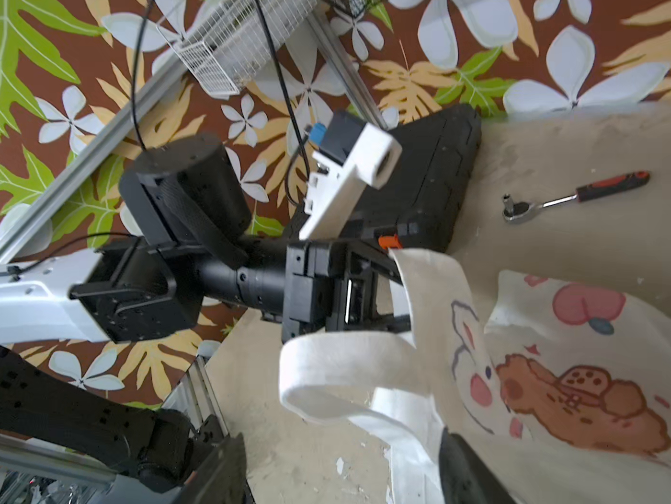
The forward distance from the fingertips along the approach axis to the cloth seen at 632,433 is 9.7 cm.
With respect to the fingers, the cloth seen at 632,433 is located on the right.
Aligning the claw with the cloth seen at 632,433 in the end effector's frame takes 20.9 cm to the right and 11.1 cm down.
